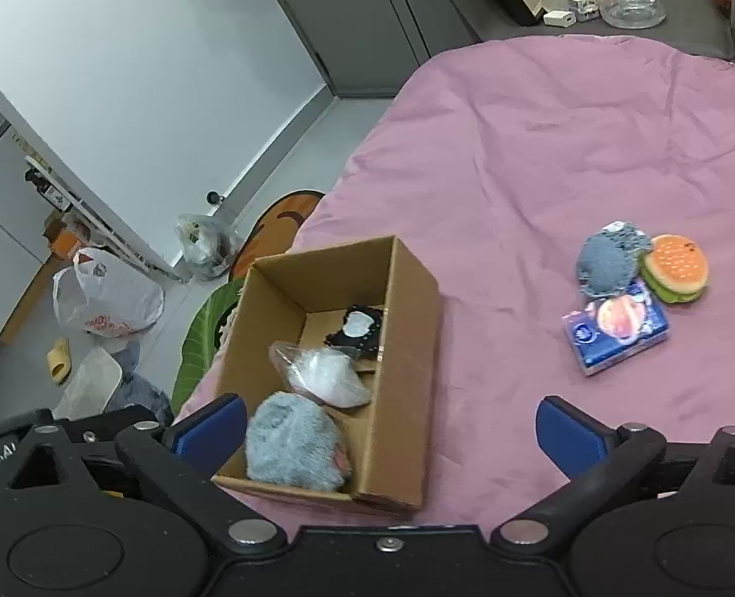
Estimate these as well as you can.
Can you tell how far the open cardboard box is from the camera, in meters? Roughly is fine.
0.33 m.

Locate a burger toy and estimate the distance from the camera (meters).
(675, 266), 0.29 m

Find the yellow slipper. Give the pixel, then the depth in meters.
(58, 361), 1.47 m

